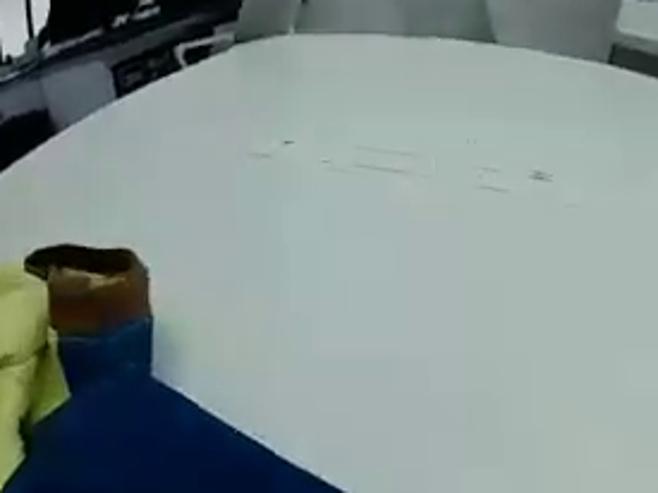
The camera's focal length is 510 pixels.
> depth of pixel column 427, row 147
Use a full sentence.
The camera sees pixel column 427, row 147 at a depth of 430 millimeters.
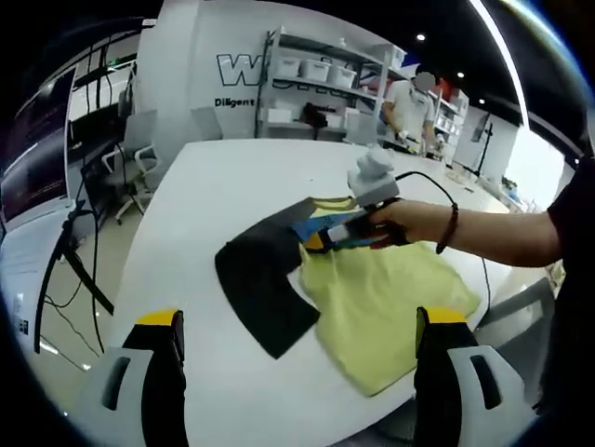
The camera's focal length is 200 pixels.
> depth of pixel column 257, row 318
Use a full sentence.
The camera sees pixel column 257, row 318 at a depth of 241 millimeters.
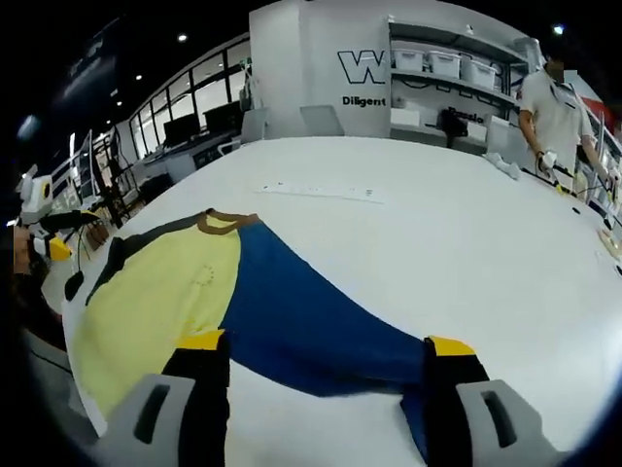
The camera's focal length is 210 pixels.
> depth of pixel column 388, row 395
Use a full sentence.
The camera sees pixel column 388, row 395 at a depth of 133 millimeters.
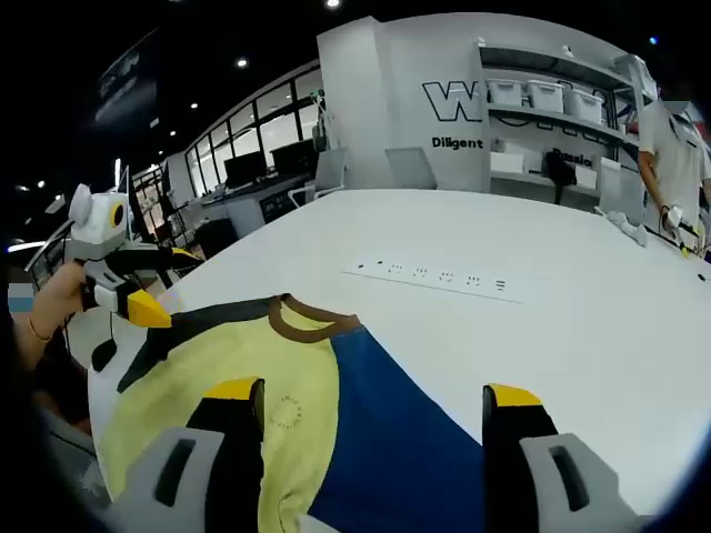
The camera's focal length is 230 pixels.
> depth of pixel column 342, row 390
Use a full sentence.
The camera sees pixel column 342, row 390 at a depth of 197 millimeters.
